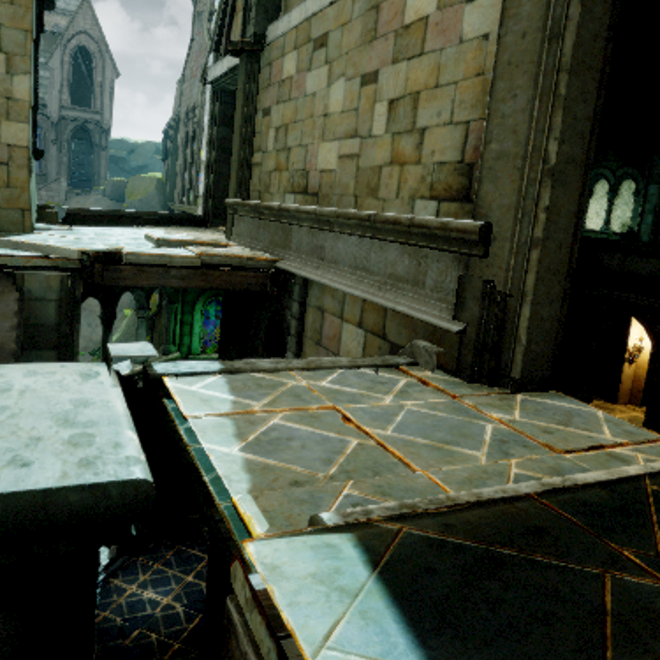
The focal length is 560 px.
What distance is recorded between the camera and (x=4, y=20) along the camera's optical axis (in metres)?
7.64

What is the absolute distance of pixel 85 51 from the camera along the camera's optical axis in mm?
46168

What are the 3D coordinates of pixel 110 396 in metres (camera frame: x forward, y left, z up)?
(3.46, 1.36, -0.40)

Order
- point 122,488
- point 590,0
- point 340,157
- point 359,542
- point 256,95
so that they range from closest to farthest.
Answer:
point 359,542 → point 122,488 → point 590,0 → point 340,157 → point 256,95

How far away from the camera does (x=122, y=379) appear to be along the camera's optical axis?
12.9 ft

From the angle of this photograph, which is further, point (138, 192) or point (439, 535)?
point (138, 192)

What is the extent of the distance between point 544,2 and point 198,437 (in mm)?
4022

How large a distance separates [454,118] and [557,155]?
5.08ft

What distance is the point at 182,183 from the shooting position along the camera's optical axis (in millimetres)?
40551

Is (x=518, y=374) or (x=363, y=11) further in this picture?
(x=363, y=11)

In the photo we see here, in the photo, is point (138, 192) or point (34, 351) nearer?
point (34, 351)

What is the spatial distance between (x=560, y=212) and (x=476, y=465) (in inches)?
93.8

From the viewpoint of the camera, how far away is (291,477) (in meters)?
2.89

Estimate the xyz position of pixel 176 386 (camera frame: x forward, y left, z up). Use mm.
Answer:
(3983, 1087, -388)

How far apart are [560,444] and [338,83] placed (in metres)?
6.10

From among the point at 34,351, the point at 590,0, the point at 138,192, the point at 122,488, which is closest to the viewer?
the point at 122,488

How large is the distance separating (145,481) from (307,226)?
573 cm

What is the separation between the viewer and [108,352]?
3.96 m

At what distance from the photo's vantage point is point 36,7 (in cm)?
847

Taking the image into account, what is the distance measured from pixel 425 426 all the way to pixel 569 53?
117 inches

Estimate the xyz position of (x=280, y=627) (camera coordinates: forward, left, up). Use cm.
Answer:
(151, 13, -77)

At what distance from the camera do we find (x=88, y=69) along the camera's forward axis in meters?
46.6

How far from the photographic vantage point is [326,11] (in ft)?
26.8
